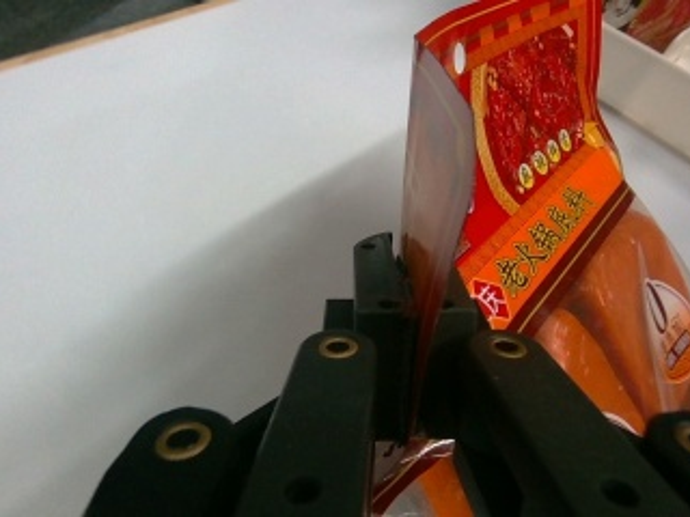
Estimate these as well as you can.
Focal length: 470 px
[request] For this image, determine the depth of pixel (296, 395). Use cm. No need to be exact. Leave out the unit.
[reply] 6
[request] Which has the larger depth value, pixel (300, 378) or pixel (67, 490)?
[reply] pixel (67, 490)
[request] Compared with the bag at (544, 216), is pixel (221, 337) closer to the camera?
[reply] No.
[request] i need the depth for pixel (520, 42)
Use cm. No need to be exact. Leave out the unit.
[reply] 15
[request] I'm trying to figure out if pixel (637, 72) or pixel (507, 373) is closer to the camera. Which?
[reply] pixel (507, 373)
[request] Pixel (221, 337) and pixel (296, 395): distance (cm)? No need to be exact. Leave out the unit.
[reply] 14
[request] Using depth, how far is the bag at (544, 216) from pixel (520, 42) (cm)? No need to be exact. Leave out the unit.
[reply] 6
[request] how far is it pixel (507, 373) to pixel (67, 490)
Use cm. No need to be exact. Leave out the unit.
[reply] 16
